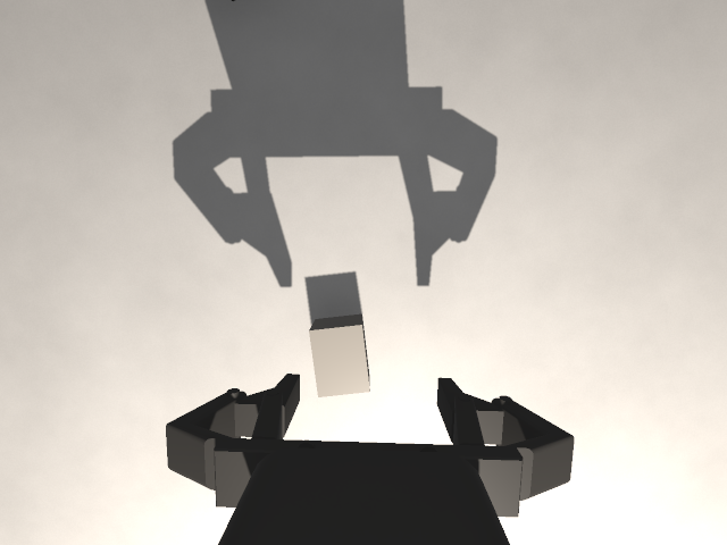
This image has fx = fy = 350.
Please determine how far apart the block at (340, 355) and pixel (543, 383) are.
12.1 centimetres
How far does the camera sit from the block at (340, 355)?
17.6 centimetres
Checking: how far is pixel (543, 383) from my camera right now?
20.1 centimetres
Judging from the image, how far is pixel (91, 454) from pixel (496, 382)?
24.3 centimetres
Find the depth of pixel (420, 137).
18.5 centimetres
More than 9 centimetres between the camera and pixel (454, 317)?
yes
